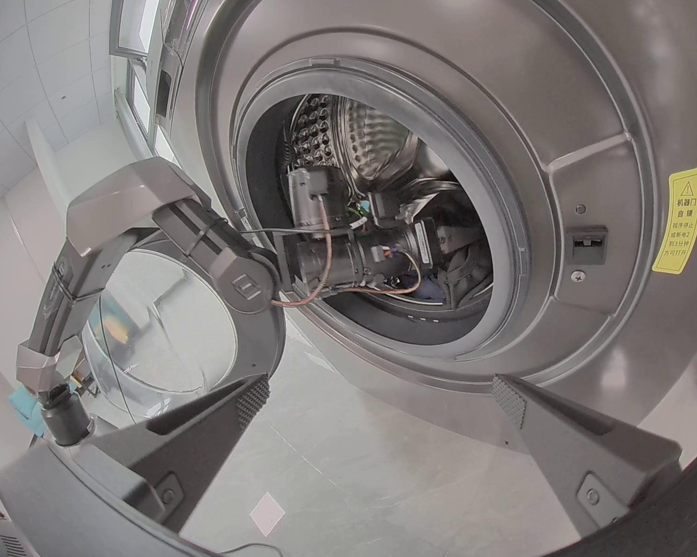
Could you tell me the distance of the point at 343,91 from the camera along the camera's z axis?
11.3cm

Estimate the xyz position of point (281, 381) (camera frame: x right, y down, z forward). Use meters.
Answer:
(-0.240, 0.365, 0.829)

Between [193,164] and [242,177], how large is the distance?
0.518 ft

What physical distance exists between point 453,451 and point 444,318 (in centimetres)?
33.9

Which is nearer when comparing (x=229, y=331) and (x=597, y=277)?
(x=597, y=277)

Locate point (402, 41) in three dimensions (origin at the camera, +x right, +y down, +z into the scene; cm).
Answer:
(2.3, -11.1, 8.1)

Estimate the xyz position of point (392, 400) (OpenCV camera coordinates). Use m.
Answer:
(0.096, 0.279, 0.521)

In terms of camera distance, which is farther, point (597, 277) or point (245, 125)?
point (245, 125)

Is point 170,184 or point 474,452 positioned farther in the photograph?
point 474,452

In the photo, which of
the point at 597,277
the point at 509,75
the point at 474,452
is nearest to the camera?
the point at 509,75

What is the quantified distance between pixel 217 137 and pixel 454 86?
0.267 m

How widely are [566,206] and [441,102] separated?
80mm

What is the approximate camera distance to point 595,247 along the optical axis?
0.279 feet

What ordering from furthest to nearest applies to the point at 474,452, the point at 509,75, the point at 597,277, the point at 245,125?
the point at 474,452, the point at 245,125, the point at 597,277, the point at 509,75

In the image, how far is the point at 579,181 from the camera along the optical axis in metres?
0.074

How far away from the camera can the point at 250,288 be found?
0.221 meters

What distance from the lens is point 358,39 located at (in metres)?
0.091

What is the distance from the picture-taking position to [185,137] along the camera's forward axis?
282mm

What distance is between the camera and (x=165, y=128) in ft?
1.025

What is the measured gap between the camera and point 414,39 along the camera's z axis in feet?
0.255

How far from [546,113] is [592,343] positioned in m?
0.152

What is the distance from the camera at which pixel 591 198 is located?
0.074m

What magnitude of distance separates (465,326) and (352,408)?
487 mm
